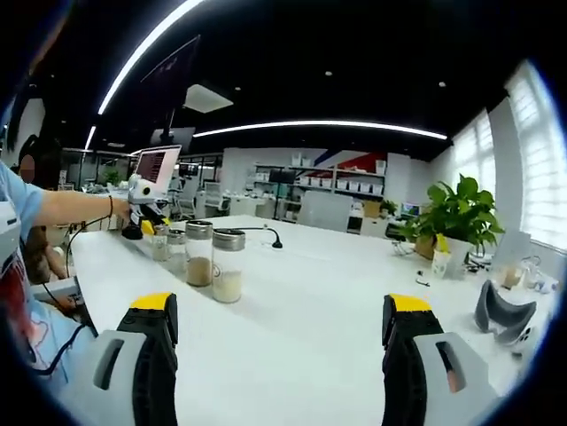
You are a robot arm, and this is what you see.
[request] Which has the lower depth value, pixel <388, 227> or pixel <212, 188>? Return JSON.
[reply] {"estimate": "pixel <388, 227>"}
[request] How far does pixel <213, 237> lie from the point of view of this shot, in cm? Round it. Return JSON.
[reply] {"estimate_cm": 28}
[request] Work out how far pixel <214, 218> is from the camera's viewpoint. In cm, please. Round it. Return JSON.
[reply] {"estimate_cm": 107}
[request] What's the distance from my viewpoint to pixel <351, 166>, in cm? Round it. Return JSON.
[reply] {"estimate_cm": 501}
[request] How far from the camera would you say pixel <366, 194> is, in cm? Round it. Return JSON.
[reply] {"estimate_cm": 475}
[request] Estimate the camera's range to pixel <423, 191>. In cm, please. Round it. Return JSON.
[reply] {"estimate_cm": 407}
